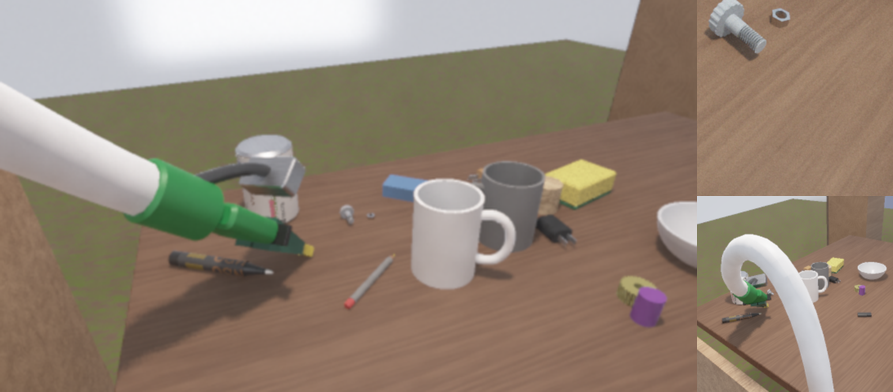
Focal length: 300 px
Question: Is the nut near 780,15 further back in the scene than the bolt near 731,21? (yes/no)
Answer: Yes

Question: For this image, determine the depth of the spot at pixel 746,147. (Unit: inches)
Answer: 5

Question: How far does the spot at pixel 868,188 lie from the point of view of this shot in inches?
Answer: 5

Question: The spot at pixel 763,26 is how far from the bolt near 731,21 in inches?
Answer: 1

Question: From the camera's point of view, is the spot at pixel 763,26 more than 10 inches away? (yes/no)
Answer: No

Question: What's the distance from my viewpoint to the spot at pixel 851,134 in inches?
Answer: 6

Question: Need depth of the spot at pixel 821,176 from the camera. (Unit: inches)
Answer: 5

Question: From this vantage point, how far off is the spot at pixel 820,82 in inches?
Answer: 6

